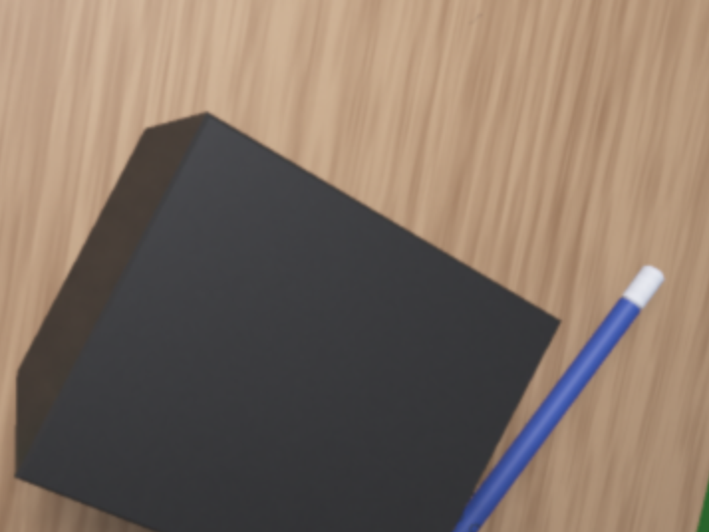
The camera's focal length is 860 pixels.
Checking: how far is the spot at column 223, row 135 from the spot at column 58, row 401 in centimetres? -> roughly 5.7 cm
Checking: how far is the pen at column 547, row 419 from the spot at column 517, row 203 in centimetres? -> roughly 7.2 cm
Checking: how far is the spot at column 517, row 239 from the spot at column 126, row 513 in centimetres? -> roughly 16.6 cm
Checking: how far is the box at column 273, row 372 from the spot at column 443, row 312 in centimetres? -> roughly 3.8 cm
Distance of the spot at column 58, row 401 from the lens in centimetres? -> roughly 15.2 cm
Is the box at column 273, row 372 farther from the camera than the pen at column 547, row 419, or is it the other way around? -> the pen
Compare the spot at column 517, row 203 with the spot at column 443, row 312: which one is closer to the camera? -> the spot at column 443, row 312
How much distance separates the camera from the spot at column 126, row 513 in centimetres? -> roughly 15.8 cm
